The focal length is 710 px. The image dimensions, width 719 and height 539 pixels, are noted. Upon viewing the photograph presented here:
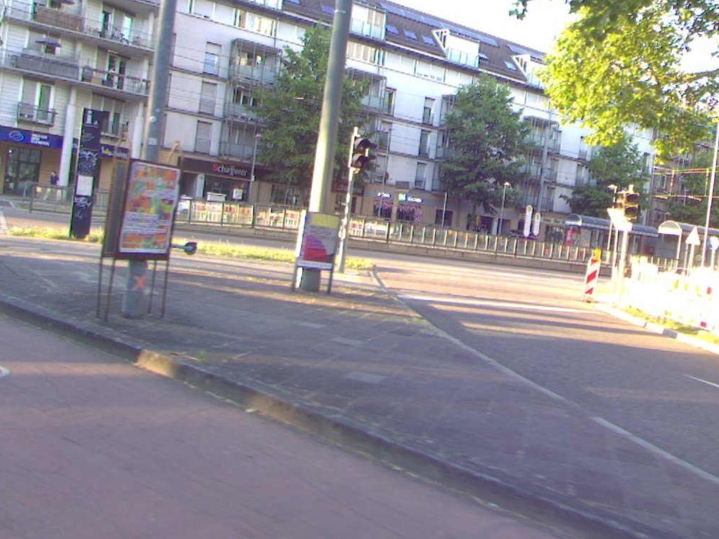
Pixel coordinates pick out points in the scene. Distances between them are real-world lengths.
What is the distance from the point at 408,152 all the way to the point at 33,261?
168ft

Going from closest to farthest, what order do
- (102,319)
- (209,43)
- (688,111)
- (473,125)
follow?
(102,319)
(688,111)
(209,43)
(473,125)

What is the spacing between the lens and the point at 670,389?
770 cm

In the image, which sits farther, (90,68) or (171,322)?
(90,68)

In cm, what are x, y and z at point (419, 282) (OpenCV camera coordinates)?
(161, 34, 1841)

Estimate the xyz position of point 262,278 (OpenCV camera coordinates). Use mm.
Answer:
(-1663, 138, 13058)

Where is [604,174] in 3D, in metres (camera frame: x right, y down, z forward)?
(23.12, -8.68, 63.89)

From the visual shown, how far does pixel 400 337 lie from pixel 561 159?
63257 millimetres

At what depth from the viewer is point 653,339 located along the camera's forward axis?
12.8 metres

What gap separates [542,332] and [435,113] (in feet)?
170

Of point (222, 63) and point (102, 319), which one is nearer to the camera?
point (102, 319)

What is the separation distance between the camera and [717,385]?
8491 mm

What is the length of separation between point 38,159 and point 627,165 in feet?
162

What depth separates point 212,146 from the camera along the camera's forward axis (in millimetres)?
53831

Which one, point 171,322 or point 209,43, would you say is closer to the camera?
point 171,322

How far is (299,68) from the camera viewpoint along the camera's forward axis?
1974 inches

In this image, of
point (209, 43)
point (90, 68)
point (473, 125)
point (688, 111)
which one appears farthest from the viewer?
point (473, 125)

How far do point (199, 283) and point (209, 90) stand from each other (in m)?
45.2

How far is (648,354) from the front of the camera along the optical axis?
10.5 meters

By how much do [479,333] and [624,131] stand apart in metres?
10.2

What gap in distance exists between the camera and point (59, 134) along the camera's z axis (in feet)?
153

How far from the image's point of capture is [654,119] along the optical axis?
70.6 ft

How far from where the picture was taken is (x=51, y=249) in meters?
13.7
